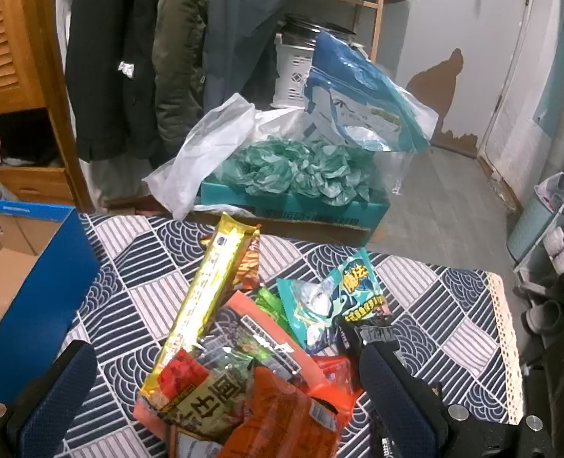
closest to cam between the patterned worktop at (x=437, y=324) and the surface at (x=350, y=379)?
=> the surface at (x=350, y=379)
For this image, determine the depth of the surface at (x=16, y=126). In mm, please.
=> roughly 796 mm
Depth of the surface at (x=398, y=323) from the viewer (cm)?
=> roughly 39.2 cm
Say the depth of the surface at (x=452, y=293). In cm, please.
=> roughly 41.3 cm
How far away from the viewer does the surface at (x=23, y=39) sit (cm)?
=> roughly 44.3 cm
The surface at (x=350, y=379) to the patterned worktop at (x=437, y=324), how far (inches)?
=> roughly 6.8 in
